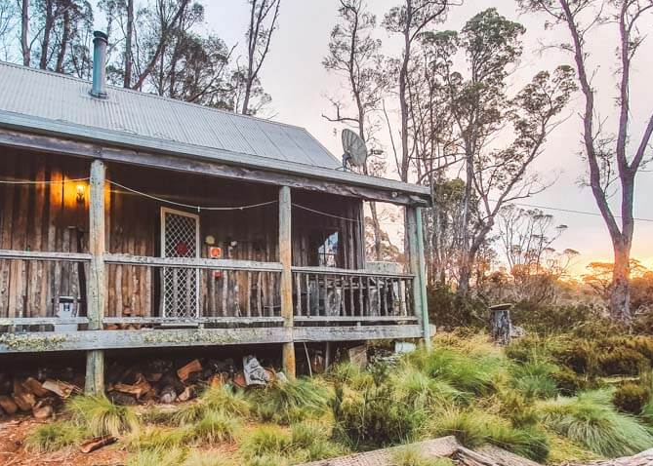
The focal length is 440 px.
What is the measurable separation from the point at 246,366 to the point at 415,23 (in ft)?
61.2

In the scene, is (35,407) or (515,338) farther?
(515,338)

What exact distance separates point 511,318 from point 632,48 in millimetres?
11694

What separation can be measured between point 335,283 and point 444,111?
15.9 meters

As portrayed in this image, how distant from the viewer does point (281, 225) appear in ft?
22.4

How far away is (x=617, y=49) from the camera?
703 inches

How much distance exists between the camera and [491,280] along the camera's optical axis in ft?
64.3

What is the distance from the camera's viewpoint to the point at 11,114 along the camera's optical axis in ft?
15.5

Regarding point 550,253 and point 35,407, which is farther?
point 550,253

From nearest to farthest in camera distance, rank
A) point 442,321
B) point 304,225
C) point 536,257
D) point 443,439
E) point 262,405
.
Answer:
point 443,439 < point 262,405 < point 304,225 < point 442,321 < point 536,257

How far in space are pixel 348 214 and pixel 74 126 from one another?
6.15 metres

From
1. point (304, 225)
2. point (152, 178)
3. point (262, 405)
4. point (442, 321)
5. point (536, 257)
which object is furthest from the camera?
point (536, 257)

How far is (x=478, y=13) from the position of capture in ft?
67.0

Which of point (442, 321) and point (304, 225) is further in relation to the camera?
point (442, 321)

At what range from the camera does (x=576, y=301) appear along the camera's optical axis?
2132 cm

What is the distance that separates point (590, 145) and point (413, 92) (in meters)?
8.43

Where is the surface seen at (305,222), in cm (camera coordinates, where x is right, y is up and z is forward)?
(-53, 20, 986)

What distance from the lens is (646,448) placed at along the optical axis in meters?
4.43

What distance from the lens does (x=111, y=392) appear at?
18.1 ft

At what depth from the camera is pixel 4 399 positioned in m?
4.76

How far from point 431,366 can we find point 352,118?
18.4 meters

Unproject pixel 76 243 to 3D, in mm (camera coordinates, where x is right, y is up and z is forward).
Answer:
(-4197, -179, 6903)

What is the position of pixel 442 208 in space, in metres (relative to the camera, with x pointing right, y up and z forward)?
(6.31, 1.28, 25.41)
